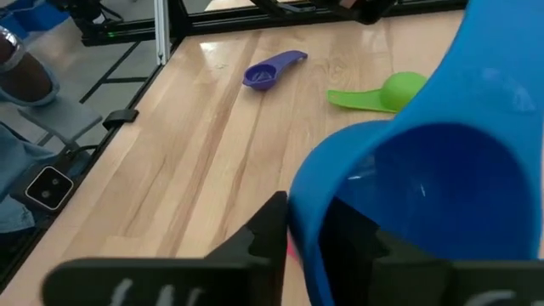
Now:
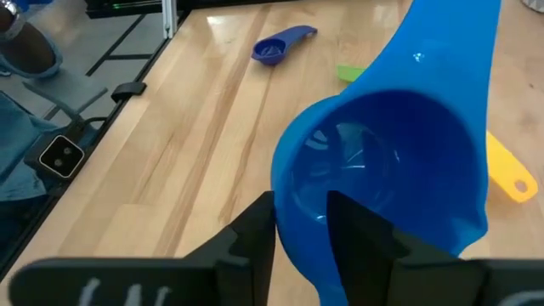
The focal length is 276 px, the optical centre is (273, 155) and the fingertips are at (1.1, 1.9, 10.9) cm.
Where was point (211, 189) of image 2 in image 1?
[202, 217]
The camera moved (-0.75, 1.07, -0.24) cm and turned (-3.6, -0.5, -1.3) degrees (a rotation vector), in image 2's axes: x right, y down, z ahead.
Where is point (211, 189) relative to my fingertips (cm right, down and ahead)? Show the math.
In image 1: (202, 217)
Lens distortion: small
With the camera's turn undone = (202, 217) rotated by (3.6, 0.5, 1.3) degrees = (204, 197)
Shift in y = 197 - 189 = 8 px, too small to triangulate
Estimated depth ~ 31.1 cm
Right of the camera = (x - centre x) * depth / focal length = (211 - 273) * 31.1 / 276 = -7.0 cm
Down from the camera = (y - centre y) * depth / focal length = (189 - 155) * 31.1 / 276 = 3.8 cm
Offset = (right, down, depth) - fingertips = (-7.0, 3.8, 31.1) - (1.1, 1.9, 10.9) = (-8.1, 1.9, 20.2) cm
Would closing now pinch that exact spot? no
